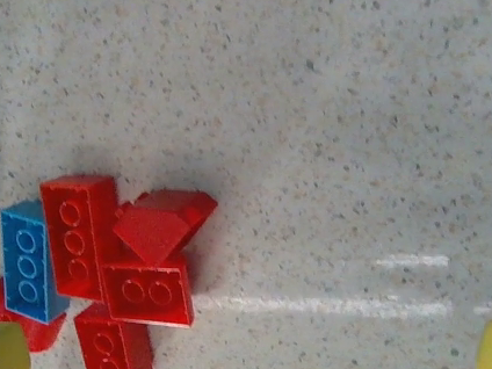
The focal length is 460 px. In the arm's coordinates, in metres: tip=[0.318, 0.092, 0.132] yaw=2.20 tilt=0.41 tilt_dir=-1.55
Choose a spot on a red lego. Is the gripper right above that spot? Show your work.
Red lego: pixel (117, 349)
Spot straight below the gripper: (340, 193)
Offset right in the image ~ -0.113 m
Offset up in the image ~ -0.094 m
Image right, in the arm's axes = (cos(yaw), sin(yaw)) = (cos(2.20), sin(2.20)) = (-0.589, 0.808)
Image up, in the arm's axes = (-sin(yaw), cos(yaw)) = (-0.808, -0.589)
Move = offset right * image right + offset up * image up = -0.113 * (-0.589, 0.808) + (-0.094) * (-0.808, -0.589) = (0.143, -0.036) m
New position = tip + move = (0.318, 0.092) + (0.143, -0.036) = (0.461, 0.056) m
Distance to move = sqrt(0.143**2 + (-0.036)**2) = 0.147 m
Lined up (within 0.02 m)? 0.147 >= 0.02, so no
